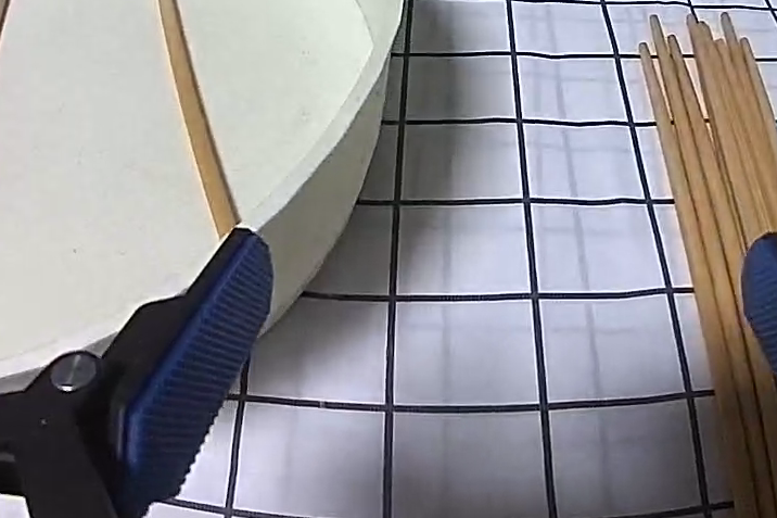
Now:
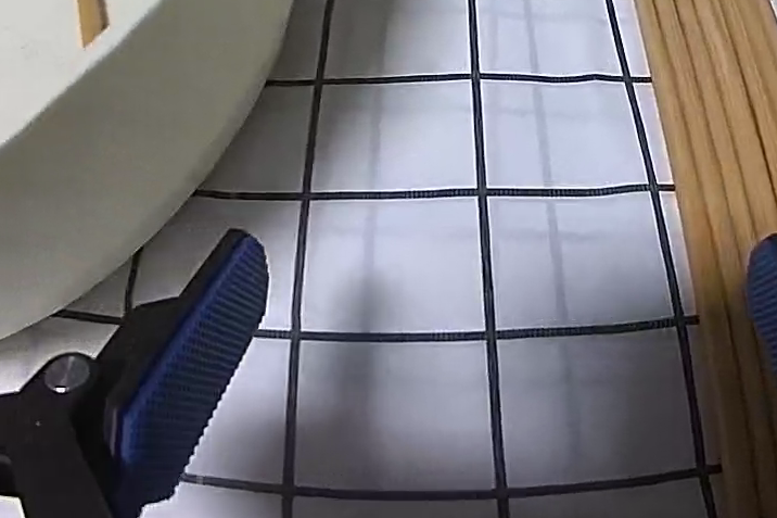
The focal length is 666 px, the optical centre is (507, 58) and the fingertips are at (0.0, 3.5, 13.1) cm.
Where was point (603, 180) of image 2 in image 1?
[631, 285]
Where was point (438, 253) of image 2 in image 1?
[501, 344]
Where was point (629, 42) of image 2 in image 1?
[651, 170]
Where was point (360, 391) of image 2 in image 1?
[441, 451]
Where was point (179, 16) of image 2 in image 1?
[316, 182]
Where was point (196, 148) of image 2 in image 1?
[312, 263]
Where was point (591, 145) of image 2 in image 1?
[621, 257]
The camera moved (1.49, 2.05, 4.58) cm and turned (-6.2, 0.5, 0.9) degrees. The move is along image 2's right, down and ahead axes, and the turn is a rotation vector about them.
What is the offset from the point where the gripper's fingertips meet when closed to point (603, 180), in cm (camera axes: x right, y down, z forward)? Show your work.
In image 1: (631, 285)
Lens distortion: too large to triangulate
Depth ~ 18.0 cm
Right of the camera = (x - centre x) * depth / focal length = (603 - 507) * 18.0 / 666 = 2.6 cm
Down from the camera = (y - centre y) * depth / focal length = (180 - 58) * 18.0 / 666 = 3.3 cm
Offset = (right, down, depth) - fingertips = (2.6, 3.3, 18.0) - (0.0, 3.5, 13.1) = (2.6, -0.2, 4.9) cm
Between the fingers? no
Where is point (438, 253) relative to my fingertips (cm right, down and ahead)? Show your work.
In image 1: (501, 344)
Lens distortion: large, but it has little effect on this depth
With the camera's turn undone = (501, 344) rotated by (6.2, -0.5, -0.9) degrees = (499, 262)
Shift in x = 499 - 438 = 61 px
Pixels from centre = 499 - 507 = -8 px
Depth = (focal length * move right - pixels from centre * move ahead) / shift = (666 * 1.49 - (-8) * 4.58) / 61 = (992.34 - (-36.64)) / 61 = 1028.98 / 61 = 16.9 cm
Right of the camera ~ -1.8 cm
Down from the camera ~ 5.1 cm
Offset = (right, down, depth) - fingertips = (-1.8, 5.1, 16.9) - (0.0, 3.5, 13.1) = (-1.8, 1.6, 3.8) cm
Between the fingers? no
